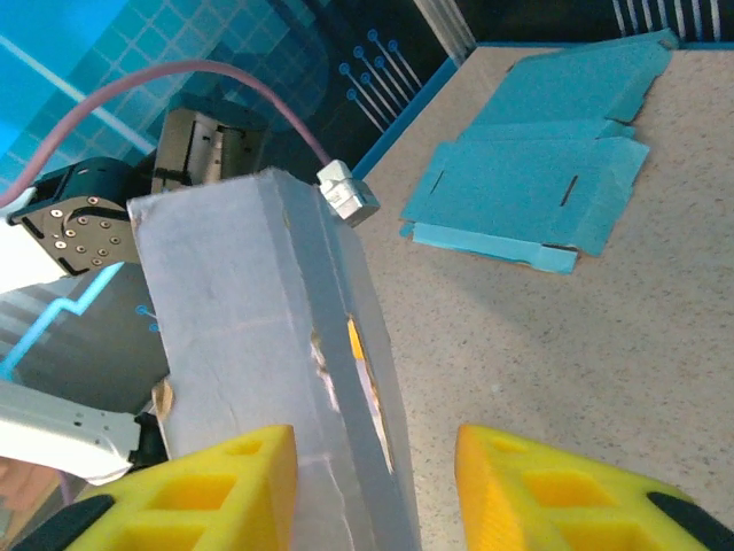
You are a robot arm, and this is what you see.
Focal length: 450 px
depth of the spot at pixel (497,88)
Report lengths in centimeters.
Around 64.4 centimeters.
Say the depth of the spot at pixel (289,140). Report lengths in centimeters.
It's roughly 76.7 centimeters from the lens.
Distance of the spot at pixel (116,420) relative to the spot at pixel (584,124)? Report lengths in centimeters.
61.4 centimeters
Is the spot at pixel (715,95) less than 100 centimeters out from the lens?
Yes.
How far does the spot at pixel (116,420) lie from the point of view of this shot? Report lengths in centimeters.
The camera is 49.6 centimeters from the spot at pixel (116,420).
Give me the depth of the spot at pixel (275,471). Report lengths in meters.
Around 0.076 meters.
